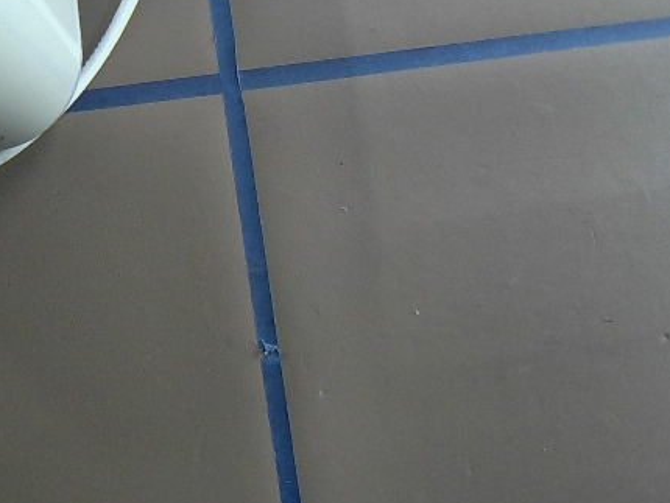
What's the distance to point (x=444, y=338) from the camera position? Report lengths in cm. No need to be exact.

I'd estimate 37cm.

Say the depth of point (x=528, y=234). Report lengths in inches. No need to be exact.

The depth is 15in.

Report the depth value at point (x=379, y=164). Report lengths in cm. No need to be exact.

It's roughly 36cm from the lens.

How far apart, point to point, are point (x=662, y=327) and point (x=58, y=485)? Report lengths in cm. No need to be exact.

It comes to 32cm.

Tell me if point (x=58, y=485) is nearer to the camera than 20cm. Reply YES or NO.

NO

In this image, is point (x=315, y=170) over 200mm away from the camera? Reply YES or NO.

YES

